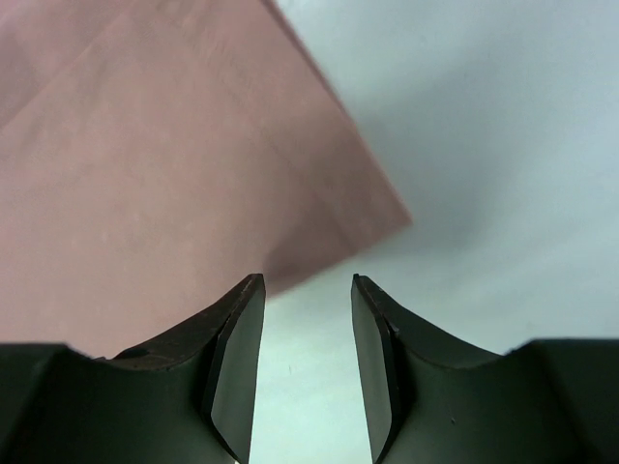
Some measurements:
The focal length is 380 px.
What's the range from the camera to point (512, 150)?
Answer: Point (512, 150) sits about 13.9cm away.
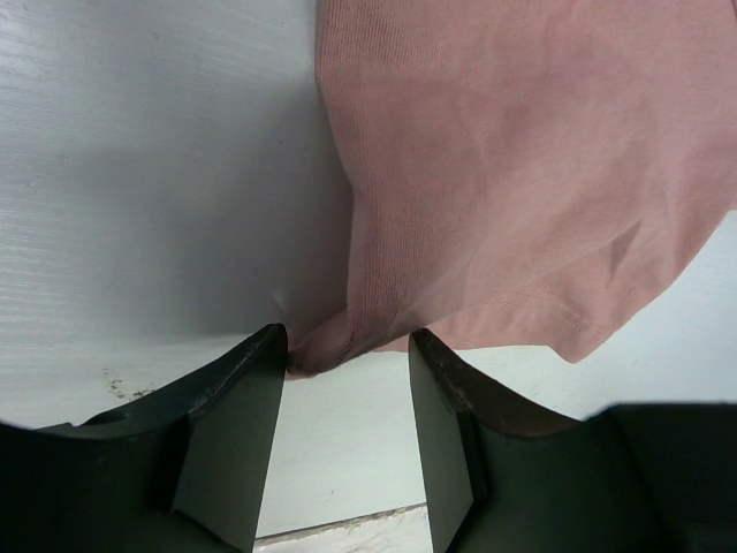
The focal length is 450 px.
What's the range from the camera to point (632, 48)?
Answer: Point (632, 48) sits about 12.6cm away.
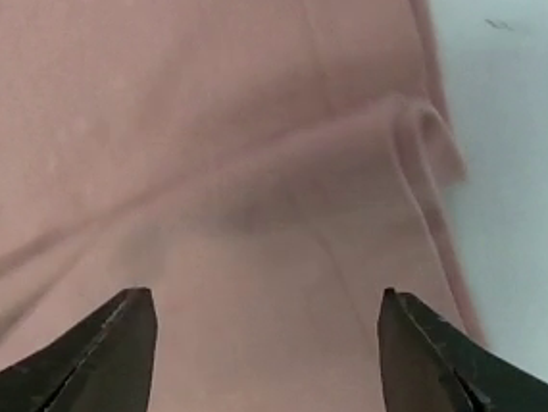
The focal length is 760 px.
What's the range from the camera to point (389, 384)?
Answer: Point (389, 384) sits about 13.8cm away.
